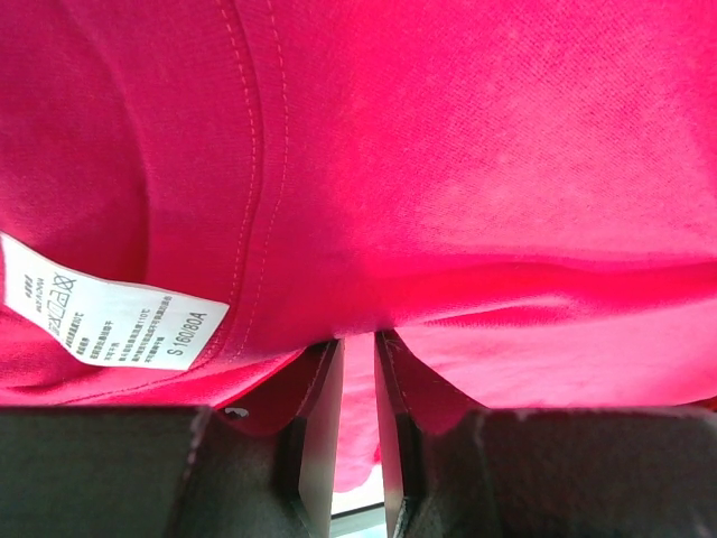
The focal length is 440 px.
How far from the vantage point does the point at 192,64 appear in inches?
2.77

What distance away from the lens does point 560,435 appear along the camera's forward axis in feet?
0.10

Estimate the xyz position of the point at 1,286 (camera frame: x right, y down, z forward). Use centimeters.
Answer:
(-7.8, 0.2, 9.4)

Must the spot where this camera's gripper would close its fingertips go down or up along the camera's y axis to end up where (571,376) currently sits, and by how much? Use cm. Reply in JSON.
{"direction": "down", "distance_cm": 3.1}

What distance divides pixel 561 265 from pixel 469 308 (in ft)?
0.10

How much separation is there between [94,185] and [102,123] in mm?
13

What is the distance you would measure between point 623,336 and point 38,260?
205 mm

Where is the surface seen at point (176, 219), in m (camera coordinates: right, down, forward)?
(-0.039, -0.012, 0.092)

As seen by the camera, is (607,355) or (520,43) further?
(607,355)

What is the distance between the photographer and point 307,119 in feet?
0.27

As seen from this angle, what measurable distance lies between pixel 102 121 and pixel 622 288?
0.503 feet

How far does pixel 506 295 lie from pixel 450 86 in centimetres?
7.1

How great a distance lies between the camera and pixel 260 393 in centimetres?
8.4

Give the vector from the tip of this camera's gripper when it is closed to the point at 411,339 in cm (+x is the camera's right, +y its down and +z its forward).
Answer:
(1.9, 0.5, 0.4)

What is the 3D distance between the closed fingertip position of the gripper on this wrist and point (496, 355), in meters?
0.07

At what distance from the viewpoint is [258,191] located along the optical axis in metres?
0.09

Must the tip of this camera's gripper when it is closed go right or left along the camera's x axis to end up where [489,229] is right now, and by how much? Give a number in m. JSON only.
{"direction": "right", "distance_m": 0.035}

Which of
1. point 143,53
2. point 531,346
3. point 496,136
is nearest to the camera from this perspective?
point 143,53

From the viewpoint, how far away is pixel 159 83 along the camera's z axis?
72 millimetres

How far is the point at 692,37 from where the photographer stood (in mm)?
83

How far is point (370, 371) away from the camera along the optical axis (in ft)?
0.56

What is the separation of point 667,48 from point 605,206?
3.9 centimetres

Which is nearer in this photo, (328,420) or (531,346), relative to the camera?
(328,420)

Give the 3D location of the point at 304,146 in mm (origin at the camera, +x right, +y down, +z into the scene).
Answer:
(-11, -25, 85)

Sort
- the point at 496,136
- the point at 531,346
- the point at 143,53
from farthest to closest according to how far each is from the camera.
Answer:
the point at 531,346, the point at 496,136, the point at 143,53

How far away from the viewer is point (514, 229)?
11.5 centimetres
